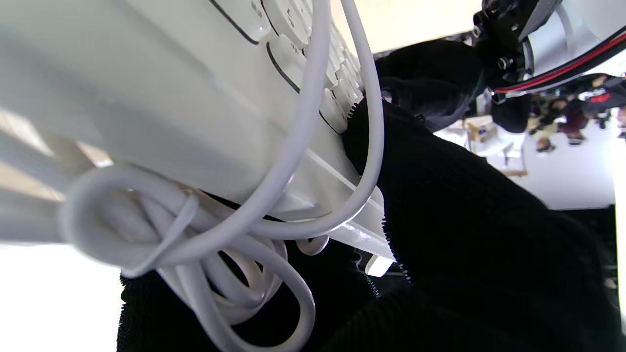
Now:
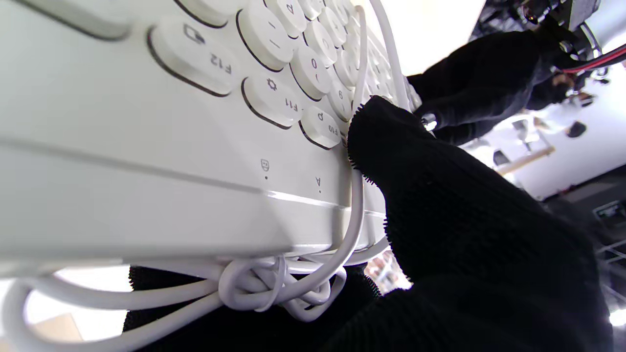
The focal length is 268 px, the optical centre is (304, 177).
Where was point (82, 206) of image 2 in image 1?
out of view
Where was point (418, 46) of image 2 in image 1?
out of view
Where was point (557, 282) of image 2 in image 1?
on the gripper
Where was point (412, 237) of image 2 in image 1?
on the gripper
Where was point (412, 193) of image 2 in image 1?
on the gripper
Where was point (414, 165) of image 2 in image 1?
on the gripper
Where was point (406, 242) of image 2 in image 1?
on the gripper
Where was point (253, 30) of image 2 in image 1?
out of view
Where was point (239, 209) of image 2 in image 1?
out of view
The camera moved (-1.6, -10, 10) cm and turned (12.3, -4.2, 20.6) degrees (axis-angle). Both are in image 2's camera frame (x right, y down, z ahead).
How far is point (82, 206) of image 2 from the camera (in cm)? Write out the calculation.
Match in image 1: out of view, so can't triangulate
Depth by eye ≈ 4.2 cm
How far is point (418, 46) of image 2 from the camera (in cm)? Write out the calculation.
Match in image 1: out of view, so can't triangulate
Depth by eye ≈ 50.8 cm
